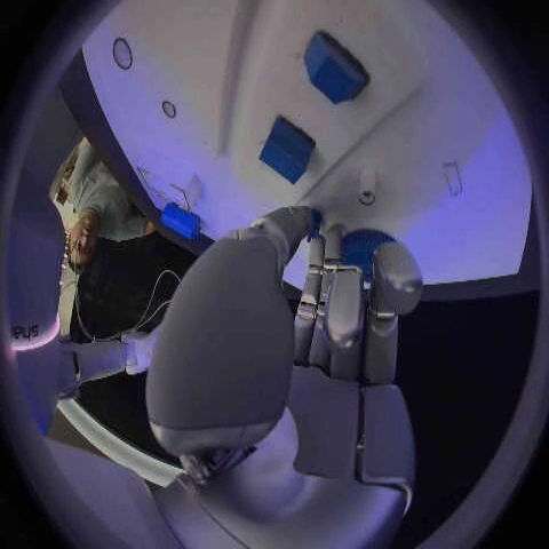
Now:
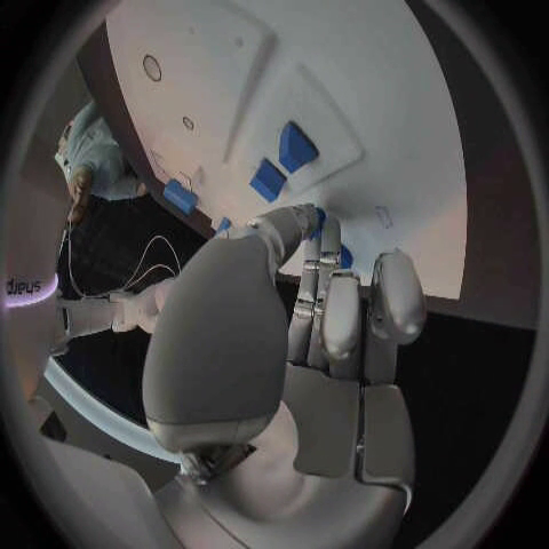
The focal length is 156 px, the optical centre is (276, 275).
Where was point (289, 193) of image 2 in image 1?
[318, 168]
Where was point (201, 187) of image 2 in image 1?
[201, 203]
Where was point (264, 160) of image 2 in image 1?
[279, 119]
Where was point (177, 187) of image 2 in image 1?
[175, 209]
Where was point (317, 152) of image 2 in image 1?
[366, 76]
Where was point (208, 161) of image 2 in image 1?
[202, 160]
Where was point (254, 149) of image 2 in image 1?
[261, 109]
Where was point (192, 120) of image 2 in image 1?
[173, 103]
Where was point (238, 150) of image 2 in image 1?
[238, 124]
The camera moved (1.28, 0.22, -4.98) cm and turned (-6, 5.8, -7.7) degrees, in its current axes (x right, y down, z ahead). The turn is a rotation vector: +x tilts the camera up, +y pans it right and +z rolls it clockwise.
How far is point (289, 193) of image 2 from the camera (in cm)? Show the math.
Same point in image 1: (318, 168)
Lens distortion: too large to triangulate
Depth ≈ 12.9 cm
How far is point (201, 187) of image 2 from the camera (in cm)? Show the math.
Same point in image 1: (201, 203)
Lens distortion: too large to triangulate
Depth ≈ 21.3 cm
